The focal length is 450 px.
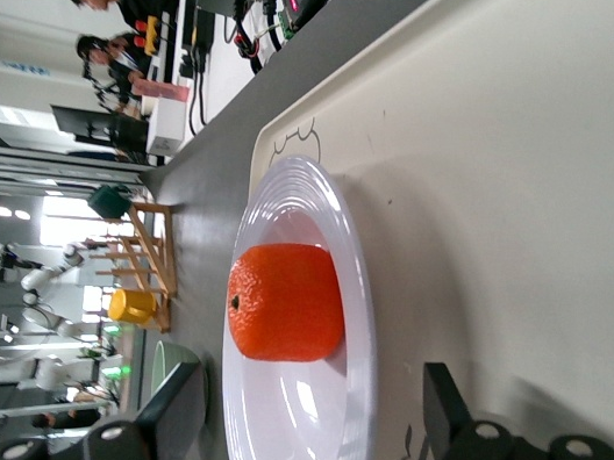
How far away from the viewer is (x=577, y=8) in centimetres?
13.8

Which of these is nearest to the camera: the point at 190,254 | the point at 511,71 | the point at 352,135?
the point at 511,71

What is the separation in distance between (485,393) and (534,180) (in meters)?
0.077

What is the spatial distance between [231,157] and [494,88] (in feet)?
1.410

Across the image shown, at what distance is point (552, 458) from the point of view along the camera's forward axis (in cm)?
9.6

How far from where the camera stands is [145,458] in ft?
0.324

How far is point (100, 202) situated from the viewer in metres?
1.060

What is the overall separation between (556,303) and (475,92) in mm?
90

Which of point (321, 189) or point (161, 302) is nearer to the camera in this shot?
point (321, 189)

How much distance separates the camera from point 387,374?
0.705 feet

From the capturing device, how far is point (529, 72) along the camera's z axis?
153 millimetres

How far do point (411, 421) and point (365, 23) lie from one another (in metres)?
0.225

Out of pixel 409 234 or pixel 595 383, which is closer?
pixel 595 383

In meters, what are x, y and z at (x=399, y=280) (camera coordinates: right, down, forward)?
(0.044, 0.024, 0.213)

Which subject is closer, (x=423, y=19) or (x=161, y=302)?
(x=423, y=19)

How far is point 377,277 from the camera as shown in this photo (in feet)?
0.756

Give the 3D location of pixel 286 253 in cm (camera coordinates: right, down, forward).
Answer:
(-1.0, 1.2, 23.8)

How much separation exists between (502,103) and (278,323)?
14.1 centimetres

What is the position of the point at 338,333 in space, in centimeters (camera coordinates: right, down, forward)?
(1.7, 5.5, 23.7)

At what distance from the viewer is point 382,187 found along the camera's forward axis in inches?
9.23

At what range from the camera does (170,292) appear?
88.7 cm

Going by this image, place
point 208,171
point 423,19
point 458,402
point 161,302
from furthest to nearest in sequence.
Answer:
1. point 161,302
2. point 208,171
3. point 423,19
4. point 458,402

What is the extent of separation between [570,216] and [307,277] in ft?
0.423
